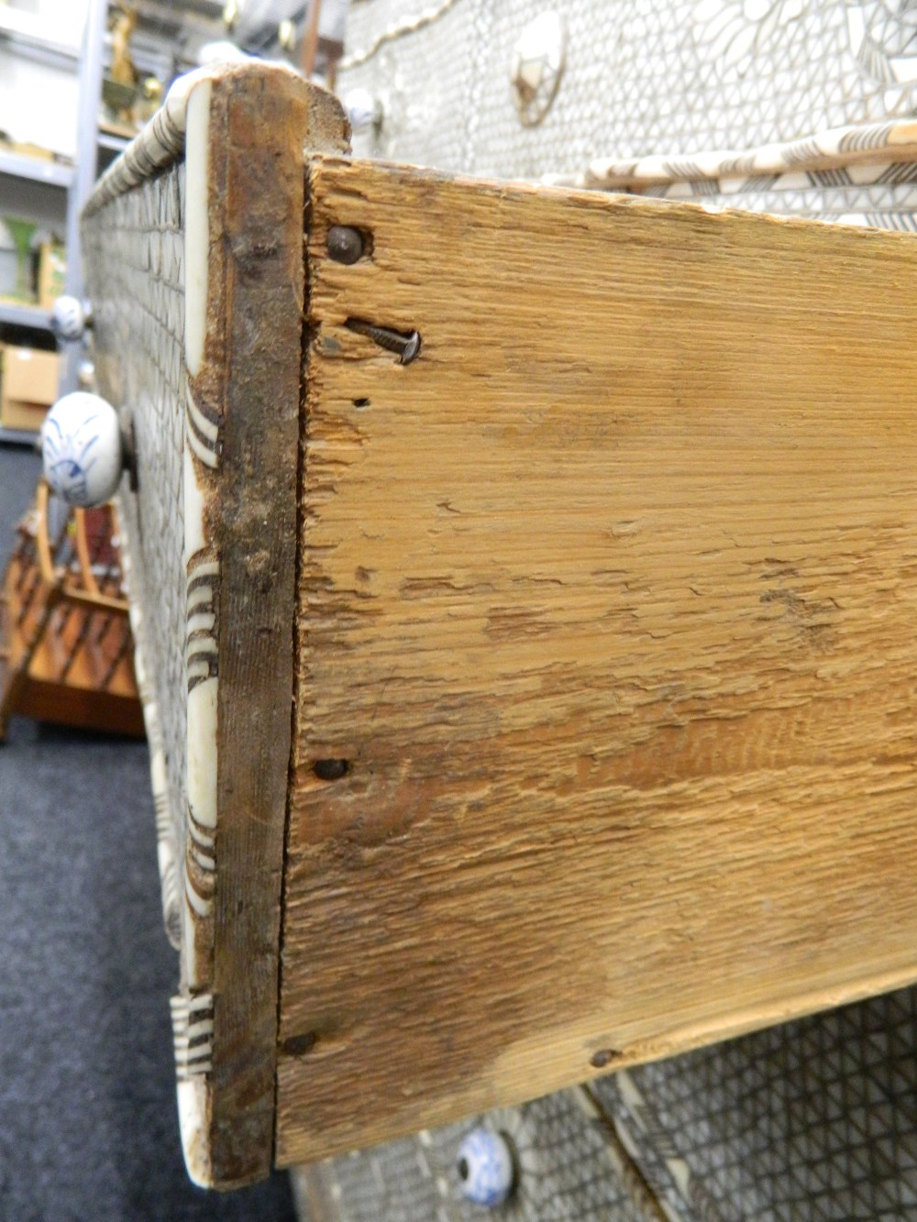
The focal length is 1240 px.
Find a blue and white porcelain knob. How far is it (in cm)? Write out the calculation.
Pixel: (82, 448)
Endpoints: (77, 390), (87, 505)
Apparent span = sqrt((87 - 77)**2 + (505 - 390)**2) = 115 px
Actual span ~ 3.7 cm
Distance = focal length * actual span / apparent span = 1240 * 3.7 / 115 = 39.9 cm
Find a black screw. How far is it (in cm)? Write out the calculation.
Pixel: (389, 338)
Endpoints: (347, 322), (418, 352)
Apparent span = sqrt((418 - 347)**2 + (352 - 322)**2) = 77 px
Actual span ~ 1.4 cm
Distance = focal length * actual span / apparent span = 1240 * 1.4 / 77 = 22.5 cm
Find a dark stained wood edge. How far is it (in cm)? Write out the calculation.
Pixel: (257, 576)
Endpoints: (240, 1183), (266, 71)
Apparent span = sqrt((266 - 240)**2 + (1183 - 71)**2) = 1112 px
Actual span ~ 20.2 cm
Distance = focal length * actual span / apparent span = 1240 * 20.2 / 1112 = 22.5 cm
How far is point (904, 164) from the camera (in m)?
0.375
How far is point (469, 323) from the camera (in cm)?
22.5
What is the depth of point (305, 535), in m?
0.227
